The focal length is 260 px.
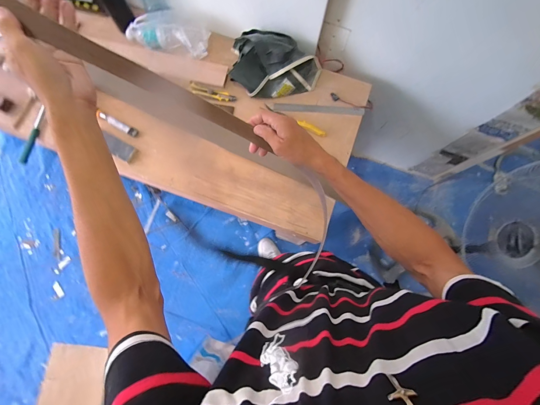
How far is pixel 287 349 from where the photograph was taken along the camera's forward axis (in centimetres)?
26.3

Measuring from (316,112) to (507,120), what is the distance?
70.9cm

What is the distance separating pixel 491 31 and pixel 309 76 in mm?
548

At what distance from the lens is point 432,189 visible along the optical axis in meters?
1.531

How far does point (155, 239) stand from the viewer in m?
1.409

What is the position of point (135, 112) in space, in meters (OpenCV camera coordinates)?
(-0.470, -0.313, 0.914)

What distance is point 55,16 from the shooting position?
32.6 centimetres

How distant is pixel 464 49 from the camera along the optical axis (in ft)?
2.929

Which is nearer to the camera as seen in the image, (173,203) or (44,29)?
(44,29)

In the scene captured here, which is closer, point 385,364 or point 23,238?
point 385,364

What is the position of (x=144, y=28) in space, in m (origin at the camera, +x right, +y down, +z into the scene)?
(-0.426, -0.590, 0.892)

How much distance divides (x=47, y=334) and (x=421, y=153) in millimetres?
2113

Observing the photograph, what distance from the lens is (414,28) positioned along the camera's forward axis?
98.6 centimetres

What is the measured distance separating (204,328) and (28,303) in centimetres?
92.4

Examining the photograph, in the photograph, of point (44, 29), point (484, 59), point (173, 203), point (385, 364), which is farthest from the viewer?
point (173, 203)

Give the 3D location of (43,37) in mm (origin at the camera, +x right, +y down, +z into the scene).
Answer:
(-282, -206, 327)

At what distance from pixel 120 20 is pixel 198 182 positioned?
2.172ft

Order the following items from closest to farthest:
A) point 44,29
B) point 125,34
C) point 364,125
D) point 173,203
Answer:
point 44,29
point 125,34
point 364,125
point 173,203

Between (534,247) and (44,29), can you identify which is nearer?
(44,29)

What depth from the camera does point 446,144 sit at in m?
1.193

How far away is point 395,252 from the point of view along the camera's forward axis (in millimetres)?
418

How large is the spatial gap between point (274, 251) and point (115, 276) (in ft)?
3.630

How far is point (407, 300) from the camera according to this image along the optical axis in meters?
0.324
